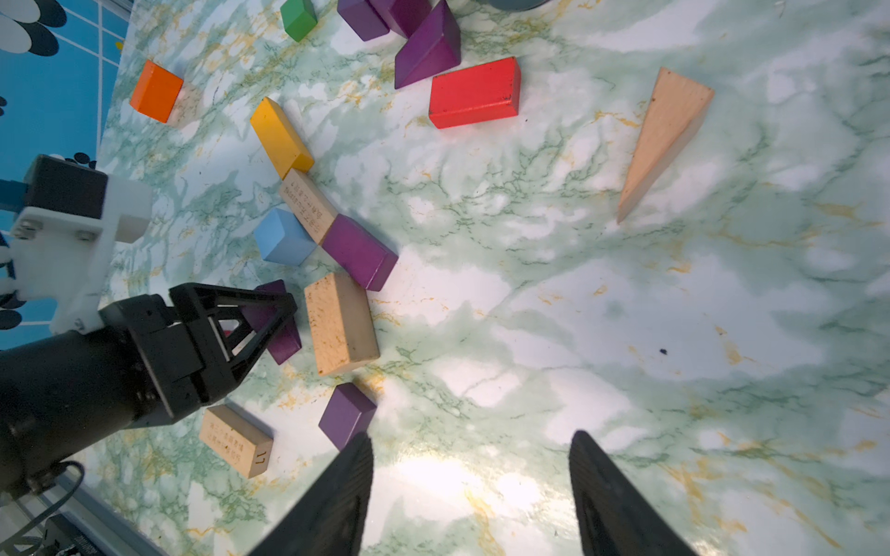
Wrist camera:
> If y coordinates were measured upward from the bottom edge of the photo, which of the red block at (474, 95) or the plain tan block at (338, 309) would have the smaller y?
[a] the red block [b] the plain tan block
b
> A bar sliding in from the right side of the image would reach which one last, the red block at (474, 95) or the plain tan block at (338, 309)?
[a] the plain tan block [b] the red block
a
